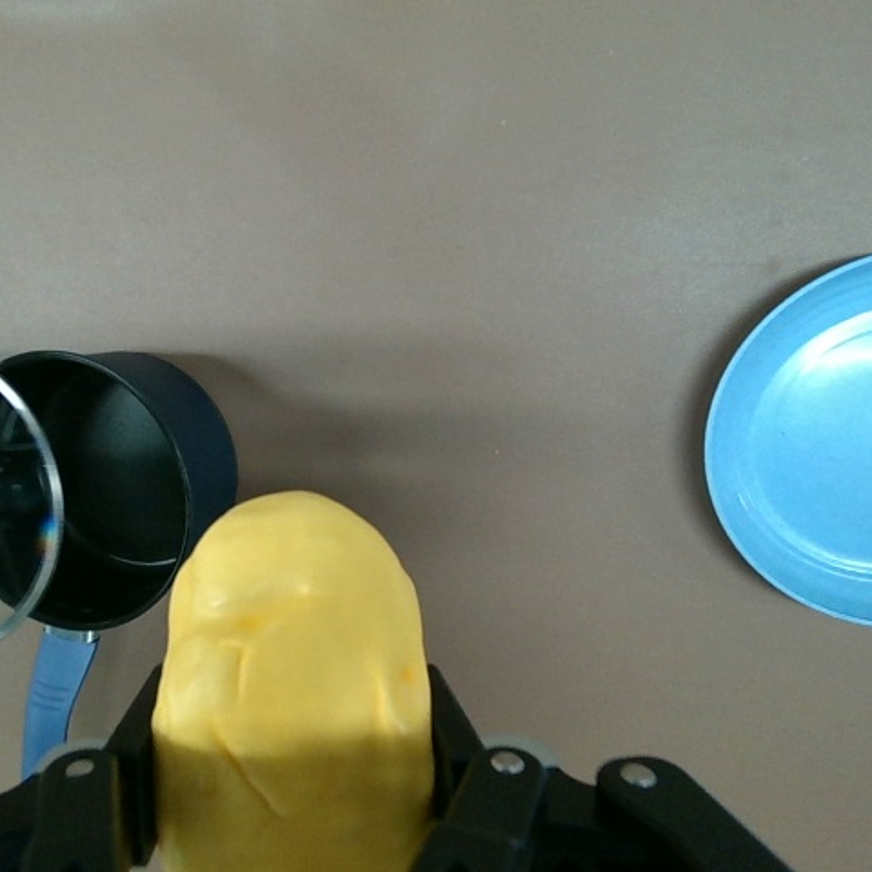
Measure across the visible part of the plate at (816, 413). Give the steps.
Real size ≈ 17.2 cm
Edges: (813, 282), (813, 605)
Apparent size = 605 − 282 = 323 px
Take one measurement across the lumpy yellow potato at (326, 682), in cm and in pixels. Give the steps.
Real size ≈ 4.8 cm
Edges: (162, 682), (427, 682)
Apparent size = 427 − 162 = 265 px
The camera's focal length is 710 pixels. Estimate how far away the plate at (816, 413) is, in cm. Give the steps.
Distance = focal length × real size ÷ apparent size = 710 × 17.2 ÷ 323 = 37.8 cm
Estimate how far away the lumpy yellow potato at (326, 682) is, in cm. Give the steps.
Distance = focal length × real size ÷ apparent size = 710 × 4.8 ÷ 265 = 12.9 cm
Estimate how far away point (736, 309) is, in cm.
37.8
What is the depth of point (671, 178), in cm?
37.6
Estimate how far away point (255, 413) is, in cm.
45.9
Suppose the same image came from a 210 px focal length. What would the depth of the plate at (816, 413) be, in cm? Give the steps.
Distance = focal length × real size ÷ apparent size = 210 × 17.2 ÷ 323 = 11.2 cm
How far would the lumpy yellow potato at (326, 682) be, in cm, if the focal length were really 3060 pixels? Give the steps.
Distance = focal length × real size ÷ apparent size = 3060 × 4.8 ÷ 265 = 55.4 cm
